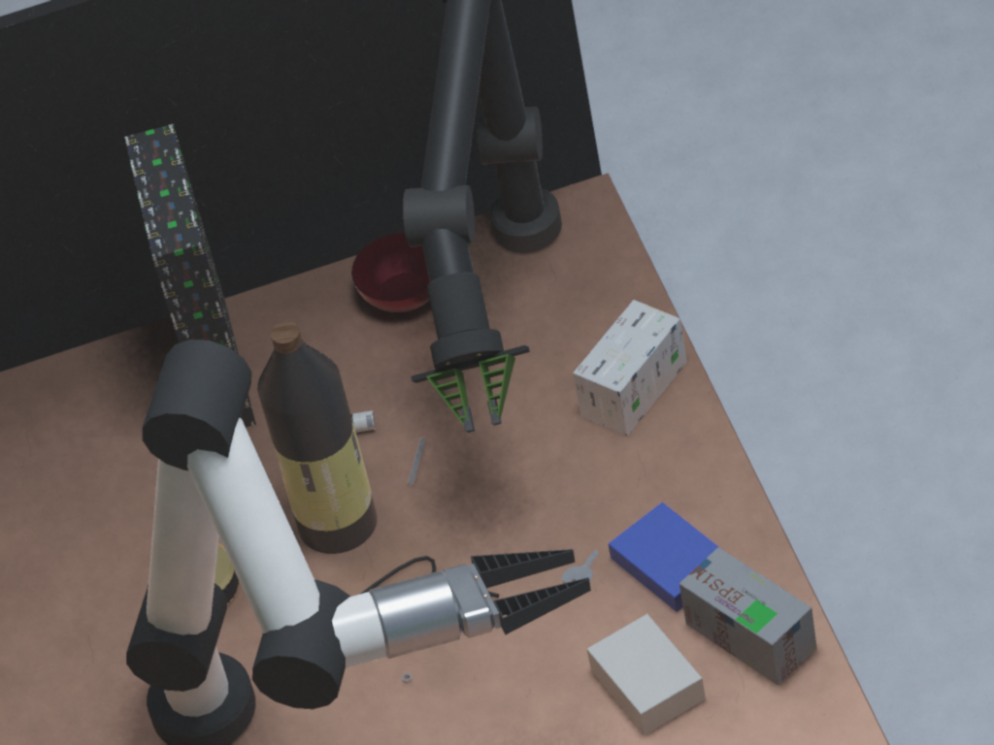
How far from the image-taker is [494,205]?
4187mm

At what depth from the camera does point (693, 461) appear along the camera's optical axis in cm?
393.4

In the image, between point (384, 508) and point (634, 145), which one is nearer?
point (384, 508)

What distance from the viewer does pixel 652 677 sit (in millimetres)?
3701

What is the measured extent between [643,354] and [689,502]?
17.4cm

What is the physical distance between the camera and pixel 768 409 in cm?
482.6

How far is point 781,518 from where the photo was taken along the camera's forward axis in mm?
4700

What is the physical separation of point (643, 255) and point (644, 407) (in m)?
0.242

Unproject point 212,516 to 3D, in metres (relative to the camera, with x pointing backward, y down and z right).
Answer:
(-3.411, 0.136, -0.268)

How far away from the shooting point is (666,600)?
3.804 metres

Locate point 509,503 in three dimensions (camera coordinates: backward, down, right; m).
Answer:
(-3.931, 0.143, 0.013)

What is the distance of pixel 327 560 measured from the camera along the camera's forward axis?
3.915 metres

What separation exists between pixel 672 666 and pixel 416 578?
0.375m

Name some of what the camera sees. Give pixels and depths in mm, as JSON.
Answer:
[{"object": "bottle", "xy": [315, 444], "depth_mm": 3786}]

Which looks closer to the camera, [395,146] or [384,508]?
[384,508]

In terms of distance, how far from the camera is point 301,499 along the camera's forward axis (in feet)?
12.662

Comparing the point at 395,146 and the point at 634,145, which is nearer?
the point at 395,146

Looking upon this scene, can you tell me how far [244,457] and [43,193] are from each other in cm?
82.9
